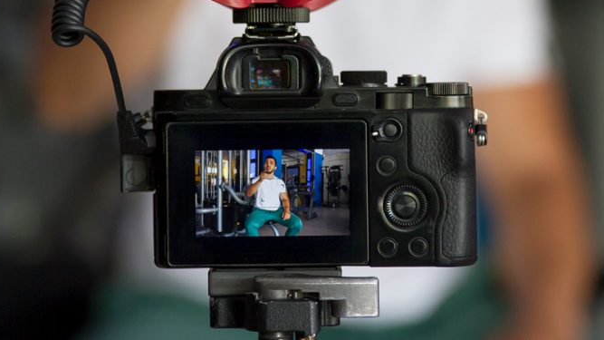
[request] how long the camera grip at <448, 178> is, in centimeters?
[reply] About 6 cm.
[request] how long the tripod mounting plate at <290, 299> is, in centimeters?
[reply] About 6 cm.
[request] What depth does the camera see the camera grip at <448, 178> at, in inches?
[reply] About 26 in.
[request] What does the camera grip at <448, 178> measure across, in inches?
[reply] About 1 in.
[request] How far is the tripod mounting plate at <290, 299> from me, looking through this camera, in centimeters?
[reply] About 63 cm.
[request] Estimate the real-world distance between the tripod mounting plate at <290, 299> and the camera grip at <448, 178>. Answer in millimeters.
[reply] About 83 mm.
